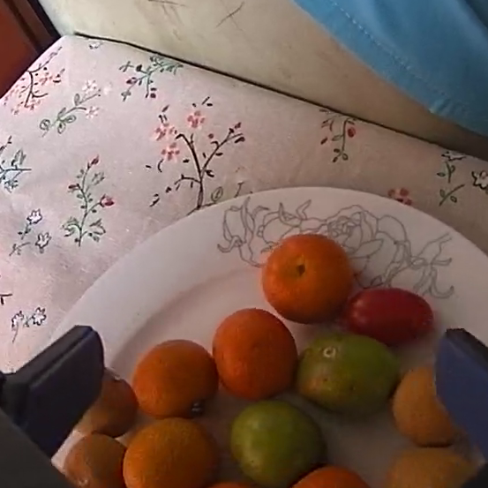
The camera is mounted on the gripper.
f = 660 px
Farther one, the floral cloth at [108, 142] or the orange at [309, 277]? Answer in a sentence.
The floral cloth is further.

Measured side to side, is the orange at [309, 277] larger than 20 mm? Reply YES or NO.
YES.

The white plate at [196, 269] is how far from the camera? Tell me briefly.
Approximately 268 mm.

Please determine how far apart the floral cloth at [108, 142] and the white plate at [196, 269] are. Answer in a sentence.
It's about 115 mm.

